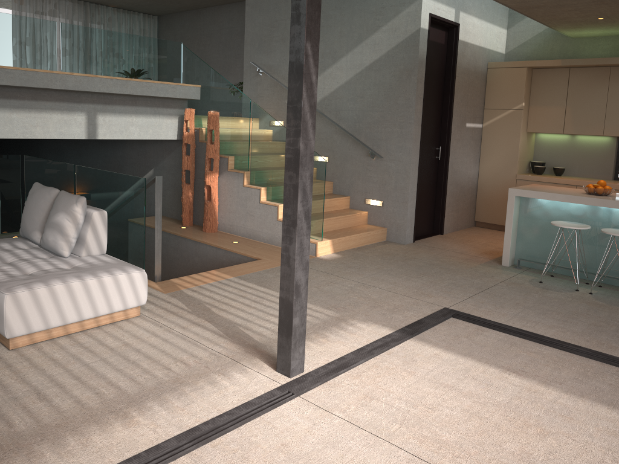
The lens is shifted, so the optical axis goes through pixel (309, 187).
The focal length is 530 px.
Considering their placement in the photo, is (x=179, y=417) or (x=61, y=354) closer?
(x=179, y=417)

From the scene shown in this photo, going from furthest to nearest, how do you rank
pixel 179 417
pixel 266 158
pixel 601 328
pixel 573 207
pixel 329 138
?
pixel 329 138 → pixel 266 158 → pixel 573 207 → pixel 601 328 → pixel 179 417

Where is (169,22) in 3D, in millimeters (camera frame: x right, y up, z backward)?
(-3860, 4557, -14734)

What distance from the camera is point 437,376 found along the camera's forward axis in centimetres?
338

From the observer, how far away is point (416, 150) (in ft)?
22.7

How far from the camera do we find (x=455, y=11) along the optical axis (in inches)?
286

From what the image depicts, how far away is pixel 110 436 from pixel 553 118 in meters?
7.29

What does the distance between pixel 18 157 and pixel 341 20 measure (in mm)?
4561

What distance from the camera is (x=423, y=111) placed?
693cm

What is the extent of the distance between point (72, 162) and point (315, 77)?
331 inches

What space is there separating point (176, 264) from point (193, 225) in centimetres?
73

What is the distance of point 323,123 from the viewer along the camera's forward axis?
781cm

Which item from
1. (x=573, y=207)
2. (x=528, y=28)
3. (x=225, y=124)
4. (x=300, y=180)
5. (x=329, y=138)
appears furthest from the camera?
(x=528, y=28)

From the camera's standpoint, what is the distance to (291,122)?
3.09 metres

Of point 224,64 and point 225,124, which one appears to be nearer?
point 225,124

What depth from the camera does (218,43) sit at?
1340 cm

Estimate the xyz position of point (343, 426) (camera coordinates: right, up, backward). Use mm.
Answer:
(174, -1243, -2770)

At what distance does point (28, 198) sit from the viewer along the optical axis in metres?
4.71

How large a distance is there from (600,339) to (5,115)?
6160 mm

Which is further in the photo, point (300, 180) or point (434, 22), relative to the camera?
point (434, 22)

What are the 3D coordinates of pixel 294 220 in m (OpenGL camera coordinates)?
(-0.09, -0.19, -3.12)

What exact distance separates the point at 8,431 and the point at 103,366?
2.40 ft

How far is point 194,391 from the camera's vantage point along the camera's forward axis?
3021mm
